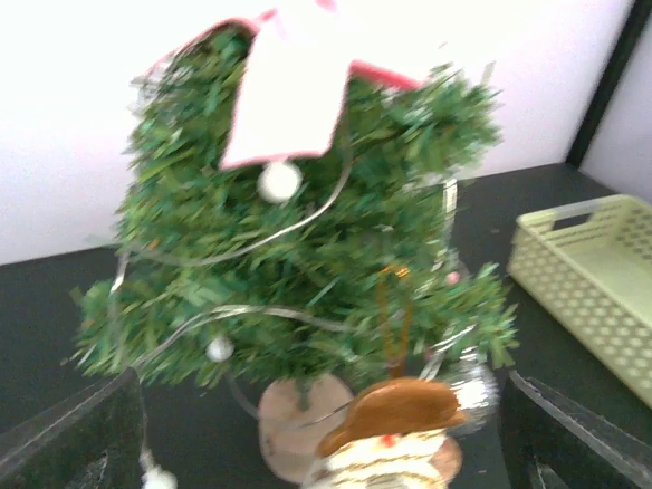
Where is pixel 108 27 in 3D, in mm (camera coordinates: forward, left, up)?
(479, 240, 240)

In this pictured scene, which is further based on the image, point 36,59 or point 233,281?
point 36,59

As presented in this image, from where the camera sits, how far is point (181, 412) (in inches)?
16.20

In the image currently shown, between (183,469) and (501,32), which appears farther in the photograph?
(501,32)

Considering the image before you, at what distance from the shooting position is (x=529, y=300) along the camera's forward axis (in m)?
0.560

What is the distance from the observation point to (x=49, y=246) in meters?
0.598

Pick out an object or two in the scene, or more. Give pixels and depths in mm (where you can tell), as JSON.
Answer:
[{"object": "tree", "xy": [297, 235]}, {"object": "brown-and-white hanging ornament", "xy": [391, 440], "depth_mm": 182}]

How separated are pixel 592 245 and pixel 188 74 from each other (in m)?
0.668

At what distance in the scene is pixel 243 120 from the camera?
0.132 m

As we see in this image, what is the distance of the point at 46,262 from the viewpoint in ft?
1.901

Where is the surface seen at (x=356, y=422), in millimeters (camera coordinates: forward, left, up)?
(165, -12, -68)

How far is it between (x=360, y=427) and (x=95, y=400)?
114 millimetres

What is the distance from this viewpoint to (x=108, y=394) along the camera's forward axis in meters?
0.080

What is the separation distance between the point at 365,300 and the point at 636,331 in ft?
1.236

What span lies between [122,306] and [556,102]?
2.855 feet

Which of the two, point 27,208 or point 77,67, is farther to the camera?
point 27,208

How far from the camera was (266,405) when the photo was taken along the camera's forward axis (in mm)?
368

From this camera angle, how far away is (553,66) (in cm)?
76.5
